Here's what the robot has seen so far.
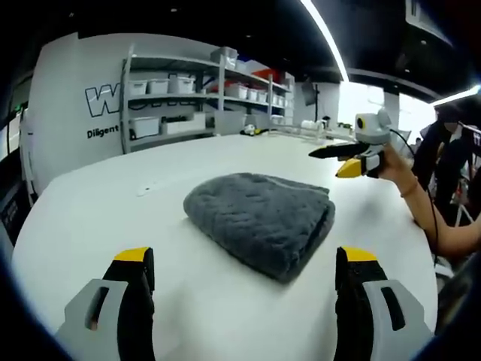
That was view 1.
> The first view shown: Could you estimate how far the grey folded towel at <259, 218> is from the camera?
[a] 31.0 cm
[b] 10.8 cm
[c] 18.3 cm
c
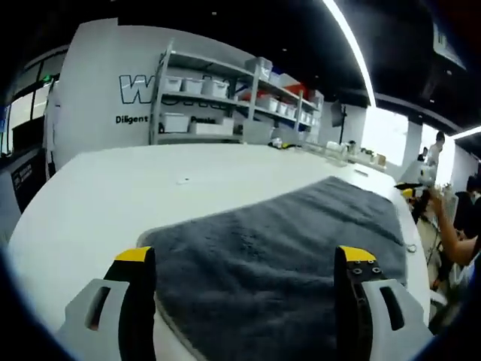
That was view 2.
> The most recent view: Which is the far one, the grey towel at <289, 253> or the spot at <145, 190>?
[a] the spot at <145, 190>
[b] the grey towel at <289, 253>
a
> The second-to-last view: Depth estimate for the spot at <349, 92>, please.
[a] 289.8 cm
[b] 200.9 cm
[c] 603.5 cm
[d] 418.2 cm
d
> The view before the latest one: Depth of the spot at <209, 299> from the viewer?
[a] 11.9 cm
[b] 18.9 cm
a
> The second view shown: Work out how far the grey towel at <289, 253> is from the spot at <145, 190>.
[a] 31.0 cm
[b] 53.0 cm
a
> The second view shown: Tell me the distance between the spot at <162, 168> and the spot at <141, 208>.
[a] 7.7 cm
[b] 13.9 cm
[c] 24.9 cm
c
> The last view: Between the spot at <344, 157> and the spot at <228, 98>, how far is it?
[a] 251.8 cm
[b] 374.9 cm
a
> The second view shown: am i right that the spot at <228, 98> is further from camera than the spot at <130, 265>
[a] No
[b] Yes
b
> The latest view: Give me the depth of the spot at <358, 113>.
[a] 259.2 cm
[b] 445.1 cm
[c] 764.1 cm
b
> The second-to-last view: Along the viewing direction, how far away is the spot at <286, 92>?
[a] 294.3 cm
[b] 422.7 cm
b
